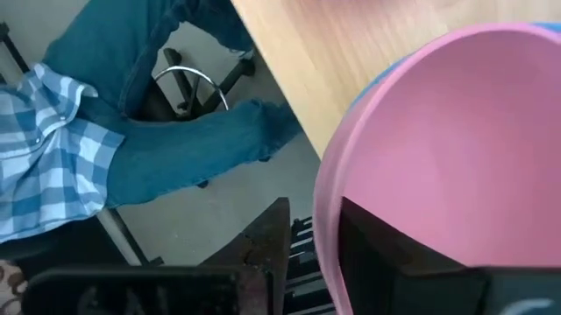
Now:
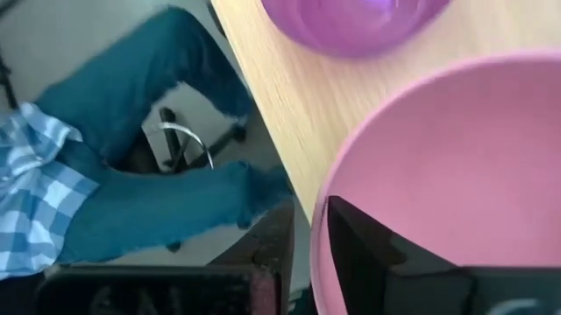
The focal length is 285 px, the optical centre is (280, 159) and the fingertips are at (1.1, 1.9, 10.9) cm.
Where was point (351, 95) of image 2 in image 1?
[356, 38]
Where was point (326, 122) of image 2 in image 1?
[331, 68]
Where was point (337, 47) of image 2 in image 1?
out of view
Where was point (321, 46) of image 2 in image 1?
out of view
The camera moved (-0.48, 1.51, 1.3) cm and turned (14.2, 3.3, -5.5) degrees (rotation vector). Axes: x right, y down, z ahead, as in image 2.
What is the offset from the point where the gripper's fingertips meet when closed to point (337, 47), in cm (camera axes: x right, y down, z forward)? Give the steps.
Match in image 1: out of view, so can't triangulate
Estimated depth ≈ 18.2 cm
Right of the camera = (x - centre x) · depth / focal length = (337 - 280) · 18.2 / 285 = 3.6 cm
Down from the camera = (y - centre y) · depth / focal length = (47 - 159) · 18.2 / 285 = -7.2 cm
From the fingertips = (right, down, depth) - fingertips = (3.6, -7.2, 18.2) - (1.1, 1.9, 10.9) = (2.5, -9.1, 7.3) cm
Between the fingers? no
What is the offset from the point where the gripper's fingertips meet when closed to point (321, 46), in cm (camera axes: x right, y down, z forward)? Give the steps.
Match in image 1: out of view, so can't triangulate
Estimated depth ≈ 18.2 cm
Right of the camera = (x - centre x) · depth / focal length = (321 - 280) · 18.2 / 285 = 2.6 cm
Down from the camera = (y - centre y) · depth / focal length = (46 - 159) · 18.2 / 285 = -7.2 cm
From the fingertips = (right, down, depth) - fingertips = (2.6, -7.2, 18.2) - (1.1, 1.9, 10.9) = (1.5, -9.1, 7.3) cm
Between the fingers? no
